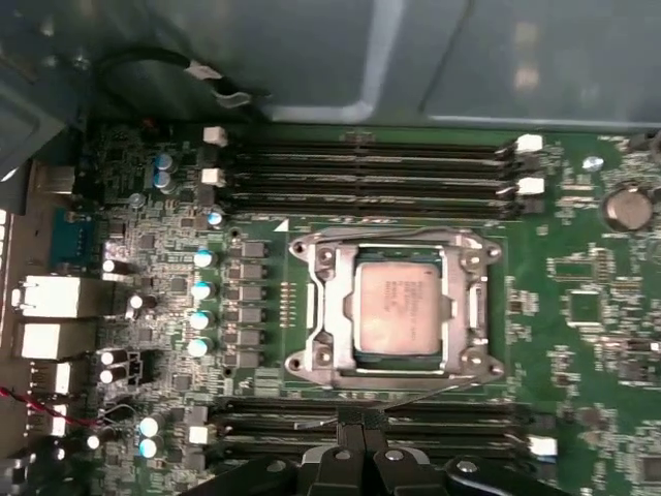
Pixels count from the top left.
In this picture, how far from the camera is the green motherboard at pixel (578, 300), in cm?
19.7 centimetres

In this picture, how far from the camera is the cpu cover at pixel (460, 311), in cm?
19.0 centimetres

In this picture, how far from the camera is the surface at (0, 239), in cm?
16.1 centimetres

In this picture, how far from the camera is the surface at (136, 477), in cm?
18.8 centimetres

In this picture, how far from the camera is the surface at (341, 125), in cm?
20.8 centimetres

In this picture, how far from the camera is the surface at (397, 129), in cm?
20.6 centimetres

